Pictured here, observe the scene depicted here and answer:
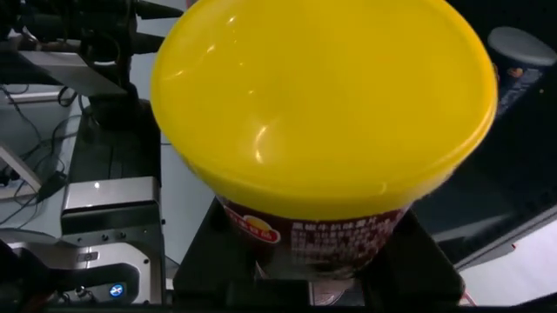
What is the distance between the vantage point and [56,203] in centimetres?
135.3

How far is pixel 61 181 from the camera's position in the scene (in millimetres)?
1402
